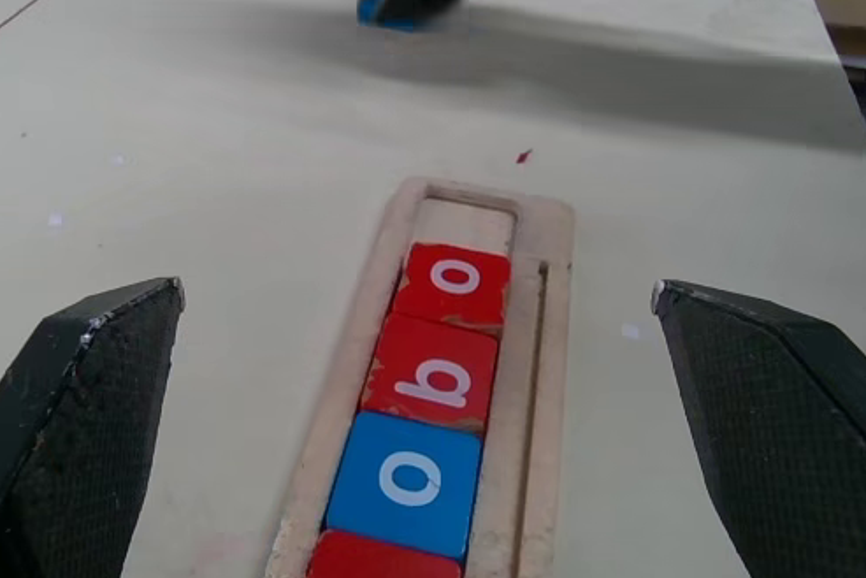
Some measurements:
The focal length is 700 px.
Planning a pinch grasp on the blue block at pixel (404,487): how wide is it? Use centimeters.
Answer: around 3.1 cm
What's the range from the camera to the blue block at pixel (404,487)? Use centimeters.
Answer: around 15.8 cm
